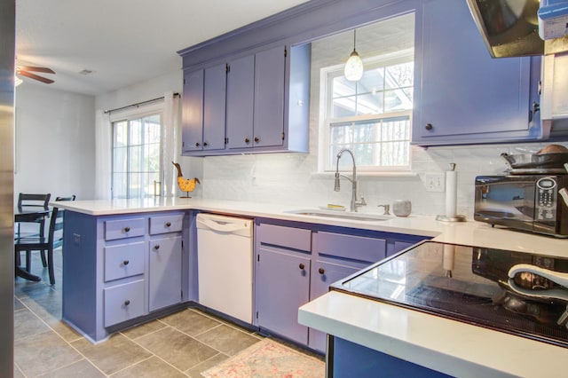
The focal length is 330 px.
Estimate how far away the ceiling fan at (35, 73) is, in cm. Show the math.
Edge pixels: (16, 70), (54, 80)
Real size ≈ 39.4 cm
Size in the image = sqrt((54 - 16)^2 + (80 - 70)^2) = 39 px
Depth = focal length * real size / size in the image = 330 * 39.4 / 39 = 333.4 cm
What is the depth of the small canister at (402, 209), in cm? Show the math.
Edge pixels: (392, 208), (411, 208)
Real size ≈ 12.8 cm
Size in the image = 411 - 392 = 19 px
Depth = focal length * real size / size in the image = 330 * 12.8 / 19 = 222.3 cm
